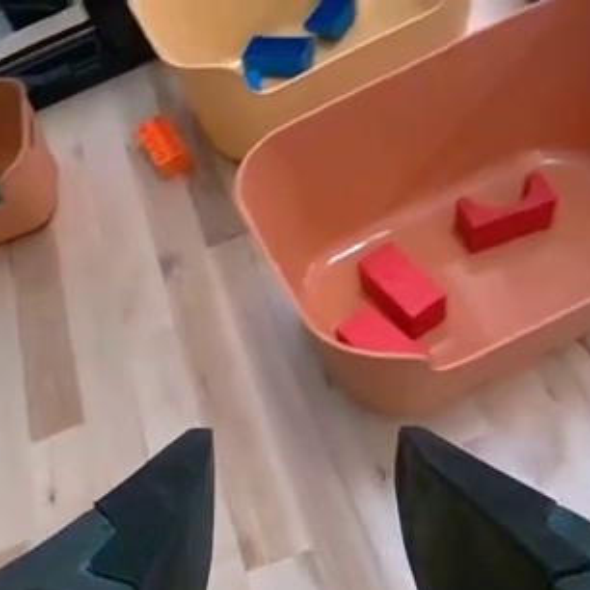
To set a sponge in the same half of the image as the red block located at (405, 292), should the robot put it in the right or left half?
right
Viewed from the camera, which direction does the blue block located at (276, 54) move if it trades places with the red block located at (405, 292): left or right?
right
